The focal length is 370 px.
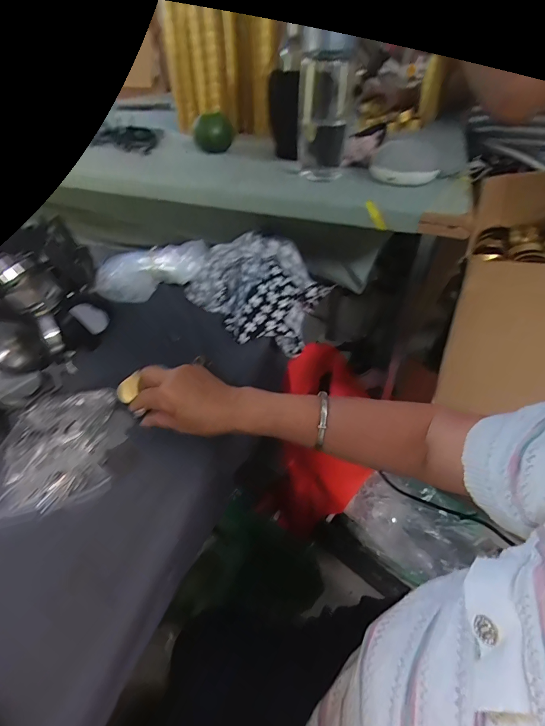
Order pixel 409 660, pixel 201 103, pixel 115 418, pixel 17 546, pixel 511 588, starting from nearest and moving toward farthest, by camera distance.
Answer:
pixel 511 588
pixel 409 660
pixel 17 546
pixel 115 418
pixel 201 103

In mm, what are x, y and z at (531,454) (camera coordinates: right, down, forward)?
(164, 58, 237)

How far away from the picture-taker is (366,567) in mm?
714

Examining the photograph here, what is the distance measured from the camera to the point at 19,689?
0.875 feet

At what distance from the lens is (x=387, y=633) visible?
249mm

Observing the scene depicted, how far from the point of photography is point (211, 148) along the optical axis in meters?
0.696

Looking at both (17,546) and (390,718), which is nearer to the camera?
(390,718)

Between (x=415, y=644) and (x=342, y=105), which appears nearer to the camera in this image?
(x=415, y=644)

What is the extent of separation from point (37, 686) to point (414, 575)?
588 mm

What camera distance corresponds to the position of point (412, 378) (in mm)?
1009

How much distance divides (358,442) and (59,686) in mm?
311

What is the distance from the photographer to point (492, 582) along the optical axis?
21.2 centimetres

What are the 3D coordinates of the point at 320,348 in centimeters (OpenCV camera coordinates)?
(11.7, -3.5, 90.8)

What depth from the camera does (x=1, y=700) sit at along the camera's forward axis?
0.262 metres

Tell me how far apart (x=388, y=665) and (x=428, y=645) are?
29 mm

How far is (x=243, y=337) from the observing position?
55.2 cm

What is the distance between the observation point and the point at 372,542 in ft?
2.321

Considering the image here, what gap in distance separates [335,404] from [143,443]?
218mm

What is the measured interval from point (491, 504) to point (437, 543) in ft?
1.648

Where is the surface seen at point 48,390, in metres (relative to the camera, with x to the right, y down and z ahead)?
(-0.273, 0.034, 0.457)

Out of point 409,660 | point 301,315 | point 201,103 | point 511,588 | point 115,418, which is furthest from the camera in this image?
point 201,103

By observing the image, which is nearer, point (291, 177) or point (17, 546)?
point (17, 546)

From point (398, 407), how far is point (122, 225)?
665 mm
